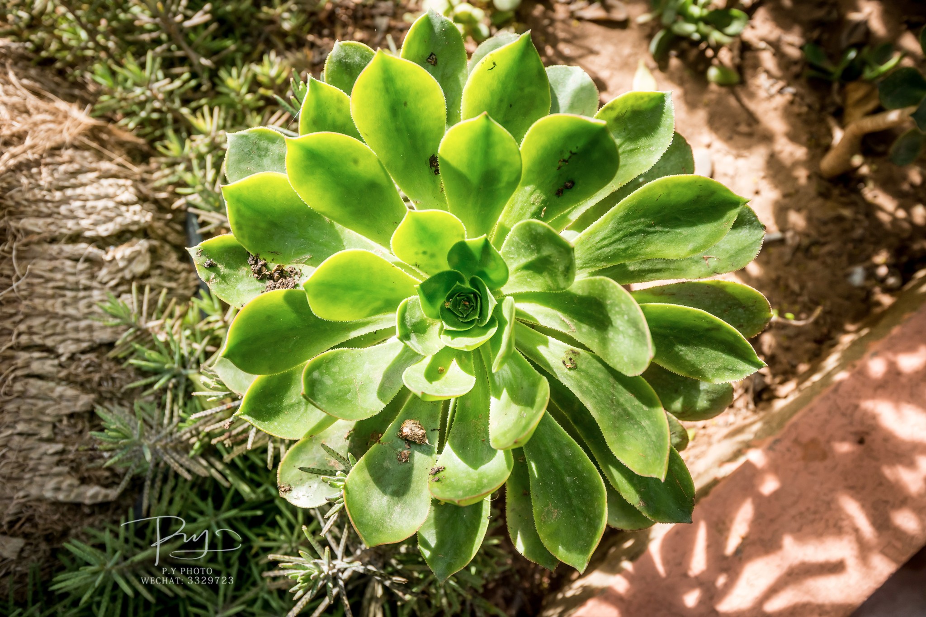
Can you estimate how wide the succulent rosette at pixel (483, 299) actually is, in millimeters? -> That'd be about 224 millimeters.
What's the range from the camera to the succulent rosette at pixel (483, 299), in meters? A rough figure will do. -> That's 0.26 meters.
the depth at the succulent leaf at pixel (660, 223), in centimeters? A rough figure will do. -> It's about 25 centimeters away.
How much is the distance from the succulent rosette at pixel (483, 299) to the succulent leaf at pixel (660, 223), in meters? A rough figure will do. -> 0.08 meters or so.
